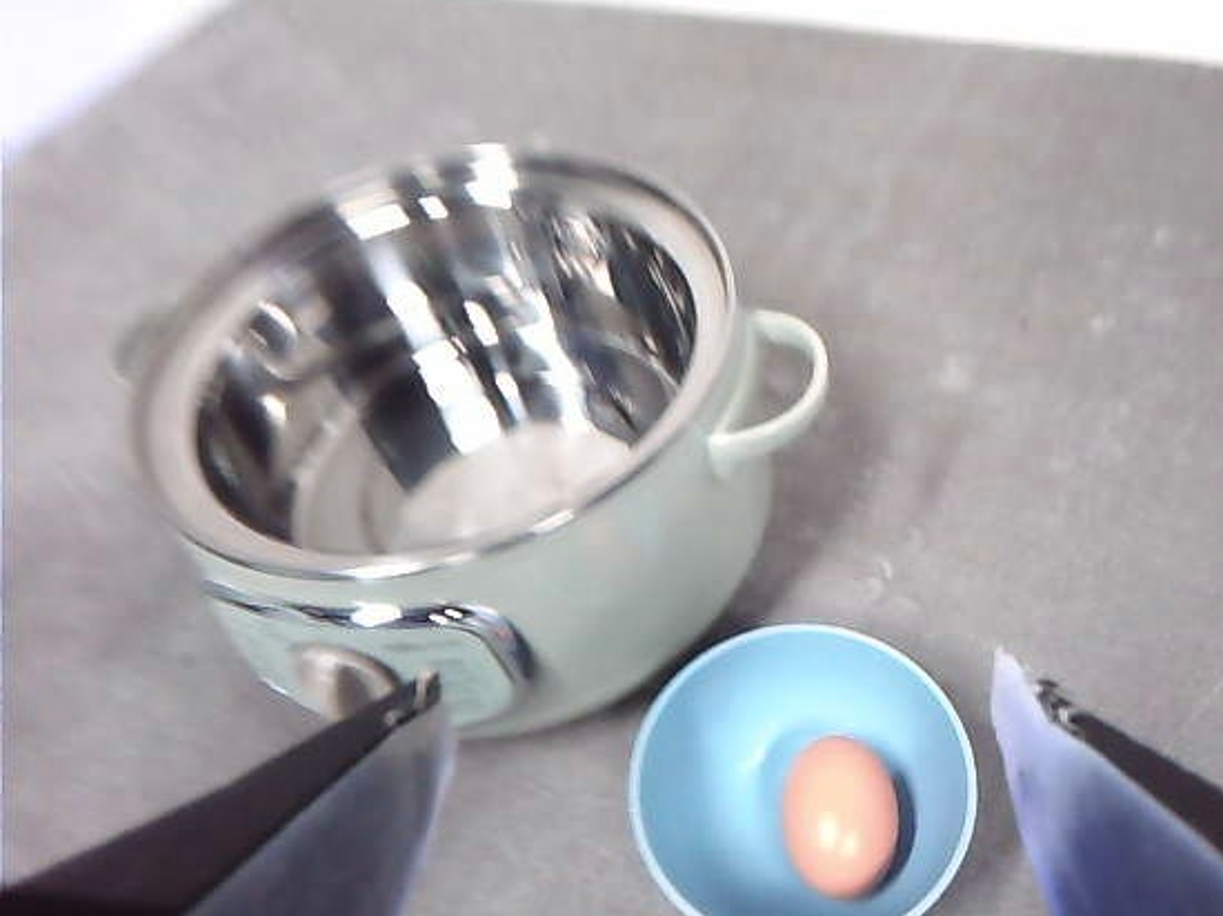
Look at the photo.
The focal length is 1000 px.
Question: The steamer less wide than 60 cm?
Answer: yes

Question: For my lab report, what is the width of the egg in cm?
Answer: 4.1 cm

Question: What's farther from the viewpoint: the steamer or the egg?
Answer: the steamer

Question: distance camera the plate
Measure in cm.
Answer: 38.7 cm

